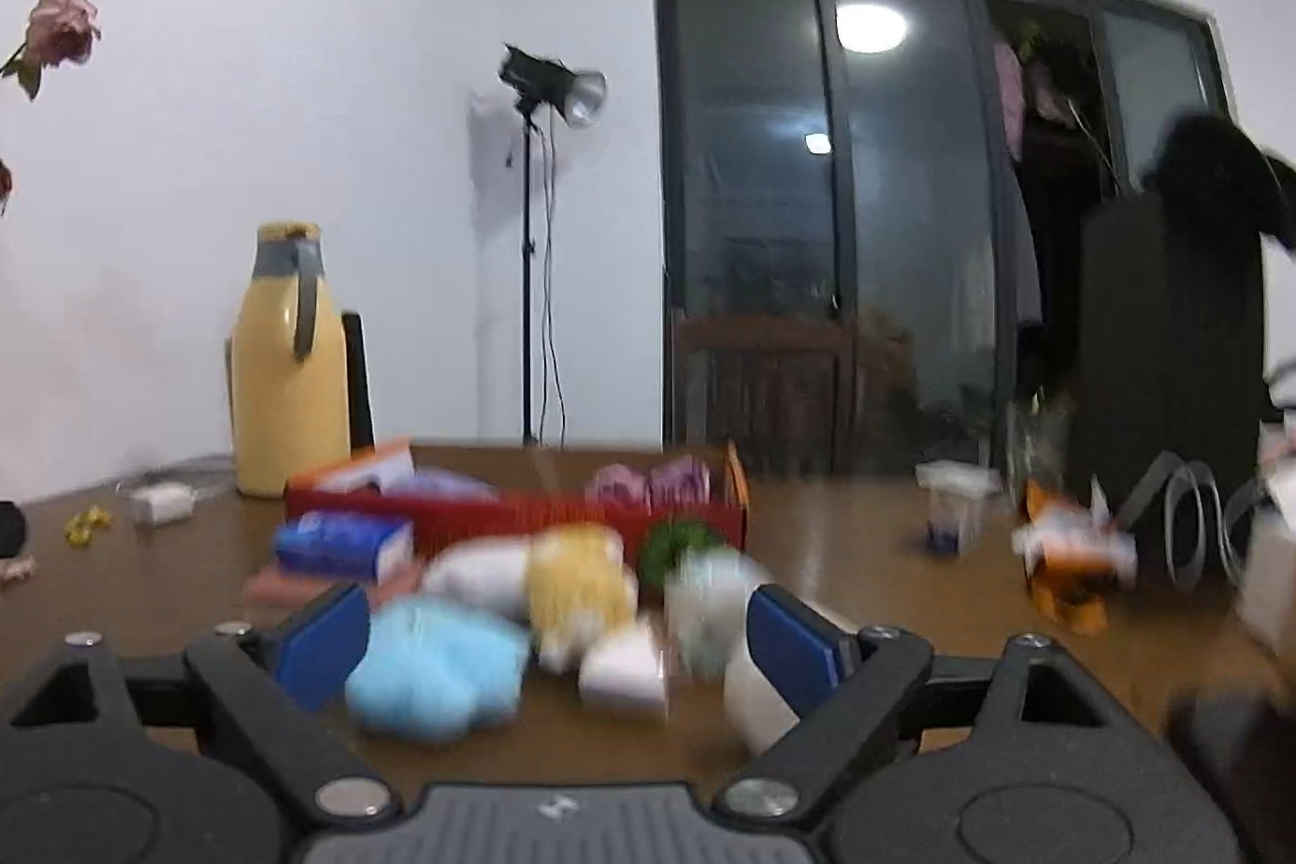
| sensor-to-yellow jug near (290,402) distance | 70.8cm |
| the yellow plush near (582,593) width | 5.4cm |
